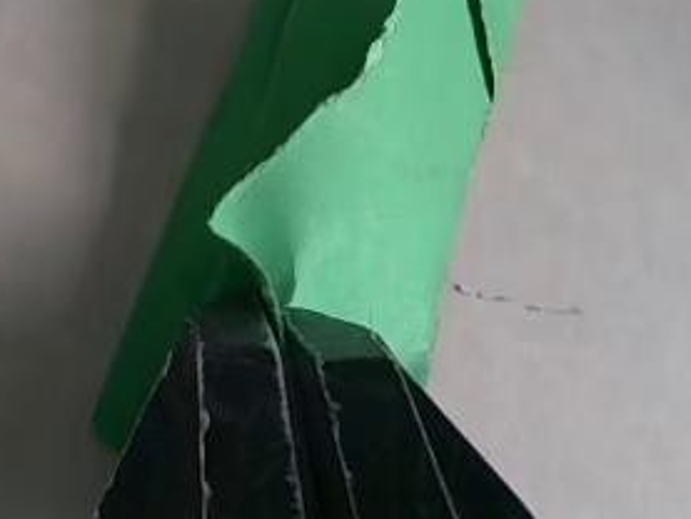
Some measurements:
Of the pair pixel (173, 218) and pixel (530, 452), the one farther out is pixel (530, 452).
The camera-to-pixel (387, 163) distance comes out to 4.7 inches.
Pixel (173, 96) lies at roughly 4.4 inches from the camera.
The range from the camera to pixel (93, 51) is 4.1 inches.
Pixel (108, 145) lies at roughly 4.0 inches from the camera.
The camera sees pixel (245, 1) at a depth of 4.9 inches.
